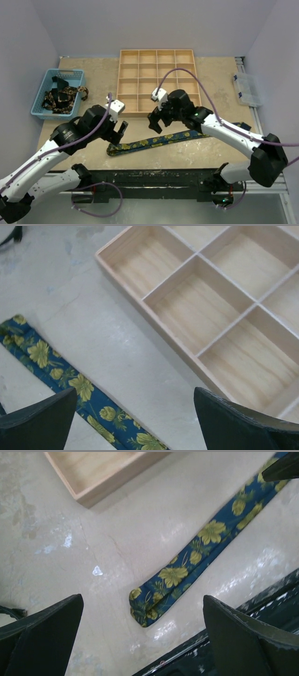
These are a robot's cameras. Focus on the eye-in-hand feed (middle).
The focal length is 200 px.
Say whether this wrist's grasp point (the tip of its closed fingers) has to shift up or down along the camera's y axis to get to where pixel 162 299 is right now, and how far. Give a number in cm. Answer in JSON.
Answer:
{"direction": "up", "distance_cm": 10.1}

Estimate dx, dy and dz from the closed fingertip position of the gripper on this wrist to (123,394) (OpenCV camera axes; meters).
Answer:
(-0.028, 0.047, 0.159)

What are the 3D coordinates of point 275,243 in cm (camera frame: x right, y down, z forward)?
(19.3, -14.6, 32.4)

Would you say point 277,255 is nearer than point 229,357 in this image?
No

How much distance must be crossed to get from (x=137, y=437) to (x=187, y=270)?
25.5cm

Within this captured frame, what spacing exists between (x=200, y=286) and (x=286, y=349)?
0.152 meters

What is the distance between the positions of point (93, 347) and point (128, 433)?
5.61 inches

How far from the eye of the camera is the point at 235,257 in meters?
0.343

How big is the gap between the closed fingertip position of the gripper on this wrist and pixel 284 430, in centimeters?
9.5

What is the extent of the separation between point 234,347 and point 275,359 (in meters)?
0.055

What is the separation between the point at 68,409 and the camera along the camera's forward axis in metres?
0.122

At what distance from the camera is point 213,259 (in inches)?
13.62

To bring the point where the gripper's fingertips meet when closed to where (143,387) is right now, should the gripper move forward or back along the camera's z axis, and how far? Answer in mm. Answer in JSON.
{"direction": "forward", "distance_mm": 159}

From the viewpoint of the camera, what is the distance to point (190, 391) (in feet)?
0.975

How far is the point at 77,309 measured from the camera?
13.77 inches

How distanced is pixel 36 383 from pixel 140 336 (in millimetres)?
187

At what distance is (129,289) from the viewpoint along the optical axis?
11.58 inches

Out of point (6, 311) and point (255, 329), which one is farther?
point (6, 311)

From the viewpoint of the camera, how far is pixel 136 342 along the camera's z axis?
1.062 feet

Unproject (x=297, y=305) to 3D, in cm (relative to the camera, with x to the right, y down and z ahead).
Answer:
(21.8, -4.8, 31.2)

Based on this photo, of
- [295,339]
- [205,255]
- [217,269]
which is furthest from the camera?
[205,255]

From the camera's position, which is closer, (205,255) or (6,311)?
(205,255)

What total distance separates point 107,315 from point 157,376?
0.431 feet

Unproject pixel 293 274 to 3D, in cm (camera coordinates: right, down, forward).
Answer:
(20.1, -8.9, 29.6)

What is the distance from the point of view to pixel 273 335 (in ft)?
0.952

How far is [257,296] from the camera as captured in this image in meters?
0.320

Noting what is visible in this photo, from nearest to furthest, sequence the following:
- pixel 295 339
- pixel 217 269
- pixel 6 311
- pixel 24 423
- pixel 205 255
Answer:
pixel 24 423 → pixel 295 339 → pixel 217 269 → pixel 205 255 → pixel 6 311
